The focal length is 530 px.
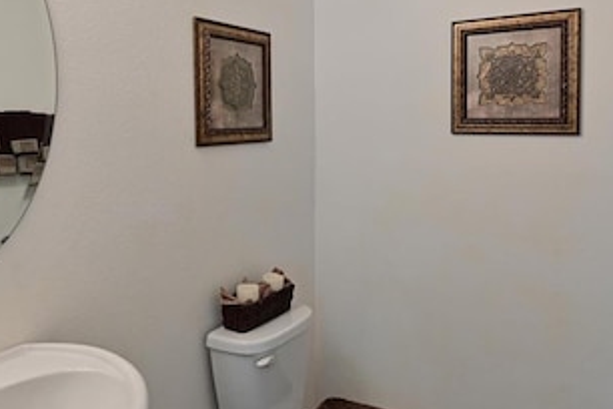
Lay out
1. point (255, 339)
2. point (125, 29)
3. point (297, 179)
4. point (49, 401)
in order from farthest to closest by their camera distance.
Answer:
point (297, 179), point (255, 339), point (125, 29), point (49, 401)

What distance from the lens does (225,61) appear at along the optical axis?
1.77 meters

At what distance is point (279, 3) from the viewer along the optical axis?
1988 mm

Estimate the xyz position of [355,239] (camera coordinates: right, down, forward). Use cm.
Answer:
(20, 13, 223)

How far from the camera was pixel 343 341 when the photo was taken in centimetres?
231

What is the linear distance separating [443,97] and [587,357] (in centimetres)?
99

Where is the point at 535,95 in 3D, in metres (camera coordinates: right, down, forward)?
(0.77, -0.38, 1.80)

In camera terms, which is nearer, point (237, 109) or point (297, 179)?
point (237, 109)

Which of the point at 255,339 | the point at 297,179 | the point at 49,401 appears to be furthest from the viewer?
the point at 297,179

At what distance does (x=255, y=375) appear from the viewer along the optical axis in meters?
1.75

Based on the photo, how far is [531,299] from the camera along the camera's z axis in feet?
6.24

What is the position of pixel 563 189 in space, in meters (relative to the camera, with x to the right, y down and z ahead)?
(0.85, -0.06, 1.80)

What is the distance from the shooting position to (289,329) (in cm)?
184

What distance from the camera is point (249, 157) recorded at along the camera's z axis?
1.92m

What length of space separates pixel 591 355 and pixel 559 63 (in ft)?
3.15

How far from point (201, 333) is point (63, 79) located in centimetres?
92

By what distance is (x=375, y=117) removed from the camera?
2.11 metres

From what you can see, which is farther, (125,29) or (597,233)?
(597,233)

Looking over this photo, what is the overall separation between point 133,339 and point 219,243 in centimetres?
42

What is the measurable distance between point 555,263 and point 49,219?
1568 millimetres

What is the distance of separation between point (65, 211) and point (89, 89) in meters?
0.32

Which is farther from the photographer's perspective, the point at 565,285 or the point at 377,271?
the point at 377,271

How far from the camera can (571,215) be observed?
1798 millimetres
